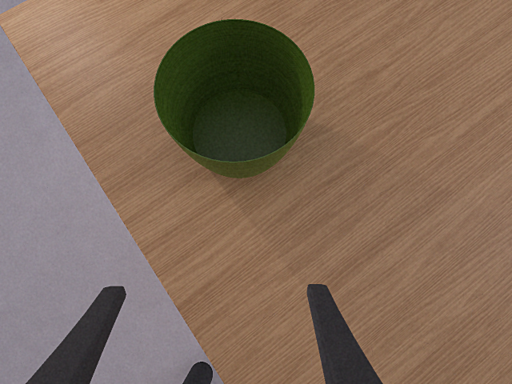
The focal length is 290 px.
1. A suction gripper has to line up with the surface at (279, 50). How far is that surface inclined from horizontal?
86°
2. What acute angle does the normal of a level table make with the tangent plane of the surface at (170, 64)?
3°
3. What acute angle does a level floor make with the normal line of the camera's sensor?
77°
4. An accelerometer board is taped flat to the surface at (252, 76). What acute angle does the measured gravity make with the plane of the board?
12°
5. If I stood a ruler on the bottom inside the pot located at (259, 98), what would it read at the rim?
13 cm
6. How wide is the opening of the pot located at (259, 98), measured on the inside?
19 cm
